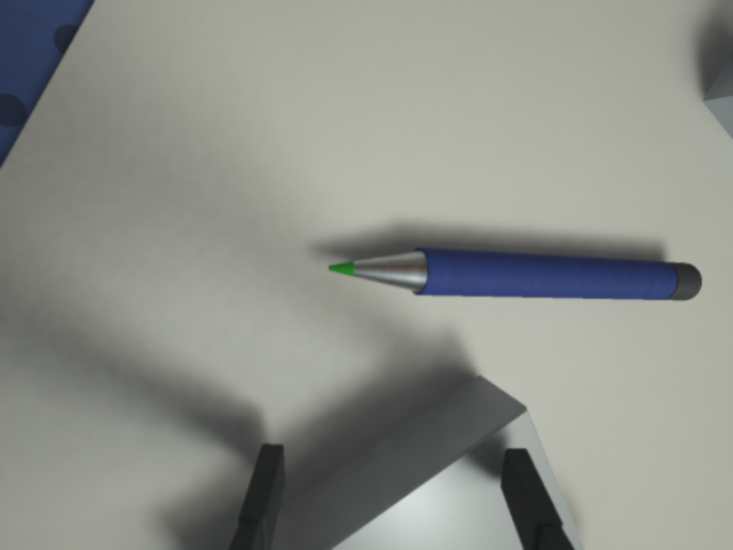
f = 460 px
Which of the marker at (527, 275) and point (533, 355) is the camera farther from?
Point (533, 355).

What's the straight distance from the marker at (527, 275) over to point (297, 511)?
Approx. 0.100 m.

what is distance of point (451, 316) to the camera
Approx. 0.152 m.

How far back from the lens is point (297, 511)?
Approx. 0.139 m.

Say the depth of point (204, 86).
Approx. 0.116 m.

is point (150, 160) behind point (312, 307) depth-wise
Yes or no?
No.

What is the depth value of point (345, 178)?
Approx. 0.132 m.

